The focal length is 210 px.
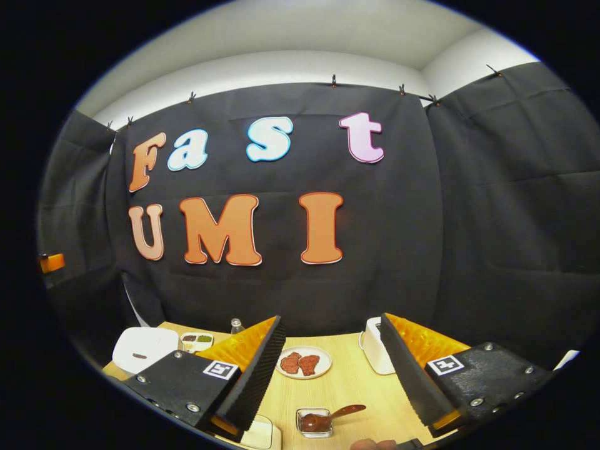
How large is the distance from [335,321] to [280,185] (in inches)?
26.33

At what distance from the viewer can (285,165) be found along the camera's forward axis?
0.727 metres

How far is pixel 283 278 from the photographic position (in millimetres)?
745

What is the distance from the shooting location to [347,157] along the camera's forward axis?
72.3 centimetres

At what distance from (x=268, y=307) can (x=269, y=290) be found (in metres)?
0.093

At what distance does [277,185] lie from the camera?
73.1 cm

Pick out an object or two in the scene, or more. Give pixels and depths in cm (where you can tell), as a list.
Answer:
- wooden spoon (344, 412)
- white toaster (373, 353): 44.9 cm
- white container (257, 432)
- water bottle (237, 325)
- small clear holder (314, 422)
- small divided dish (198, 340): 62.8 cm

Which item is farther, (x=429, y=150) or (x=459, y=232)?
(x=429, y=150)

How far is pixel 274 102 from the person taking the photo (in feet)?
2.380

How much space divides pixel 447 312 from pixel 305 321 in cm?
62.2

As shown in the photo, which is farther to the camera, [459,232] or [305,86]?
[305,86]

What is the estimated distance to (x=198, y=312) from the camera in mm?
770

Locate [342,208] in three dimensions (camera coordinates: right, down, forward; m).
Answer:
(0.157, -0.071, 0.728)

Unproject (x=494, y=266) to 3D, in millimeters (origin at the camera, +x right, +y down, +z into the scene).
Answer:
(654, 161, 418)

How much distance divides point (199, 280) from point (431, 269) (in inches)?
40.39

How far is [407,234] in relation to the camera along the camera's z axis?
728 mm

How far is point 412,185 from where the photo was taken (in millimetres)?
725
